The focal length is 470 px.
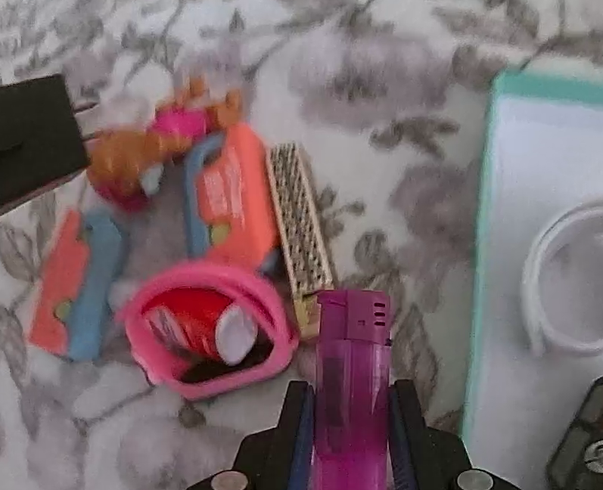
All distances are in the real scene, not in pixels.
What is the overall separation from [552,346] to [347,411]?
2.98 inches

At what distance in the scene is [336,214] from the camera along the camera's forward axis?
19.8 centimetres

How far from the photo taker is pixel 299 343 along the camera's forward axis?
0.179m

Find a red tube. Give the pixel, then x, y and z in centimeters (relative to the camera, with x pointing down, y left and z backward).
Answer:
(209, 337), at (3.2, 3.2, -15.8)

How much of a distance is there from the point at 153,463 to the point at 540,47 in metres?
0.271

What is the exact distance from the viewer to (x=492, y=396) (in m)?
0.149

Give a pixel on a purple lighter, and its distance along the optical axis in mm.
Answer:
(349,420), 111 mm

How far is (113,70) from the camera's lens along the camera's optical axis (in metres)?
0.283

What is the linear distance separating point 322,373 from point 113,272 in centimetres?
13.2

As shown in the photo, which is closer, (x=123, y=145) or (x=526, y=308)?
(x=526, y=308)

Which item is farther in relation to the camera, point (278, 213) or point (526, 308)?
point (278, 213)

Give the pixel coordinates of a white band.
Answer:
[595, 284]

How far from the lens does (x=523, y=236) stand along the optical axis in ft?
0.552

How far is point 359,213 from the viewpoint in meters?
0.195

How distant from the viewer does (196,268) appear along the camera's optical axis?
6.44 inches

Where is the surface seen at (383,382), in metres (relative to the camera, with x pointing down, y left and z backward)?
(0.035, -0.021, -0.115)

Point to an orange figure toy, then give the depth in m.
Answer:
[156, 148], 0.201 m

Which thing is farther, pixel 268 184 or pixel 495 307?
pixel 268 184

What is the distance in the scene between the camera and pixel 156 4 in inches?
11.93

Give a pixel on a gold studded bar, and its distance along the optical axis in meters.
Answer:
(303, 231), 0.176 meters

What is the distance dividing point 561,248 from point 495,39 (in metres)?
0.122

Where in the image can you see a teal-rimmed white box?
[496,209]

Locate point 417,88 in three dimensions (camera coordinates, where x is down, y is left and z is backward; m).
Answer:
(-0.075, -0.053, -0.207)
